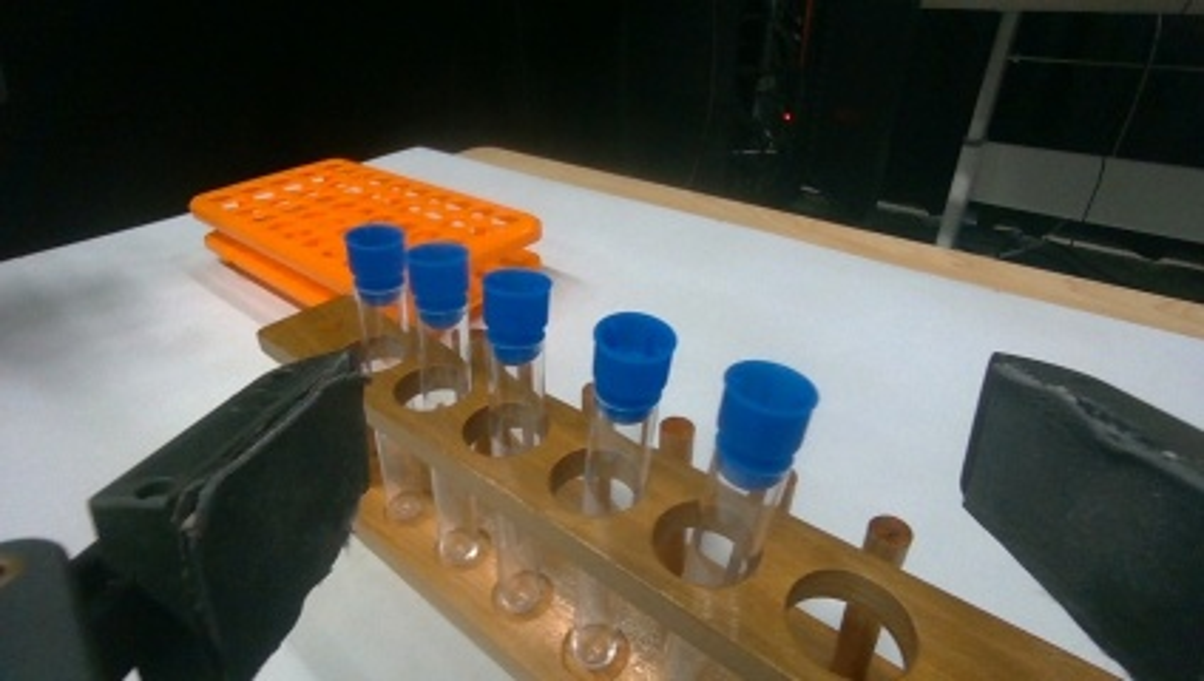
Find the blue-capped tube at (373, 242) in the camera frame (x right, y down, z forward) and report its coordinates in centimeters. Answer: [-6.5, -2.8, 17.5]
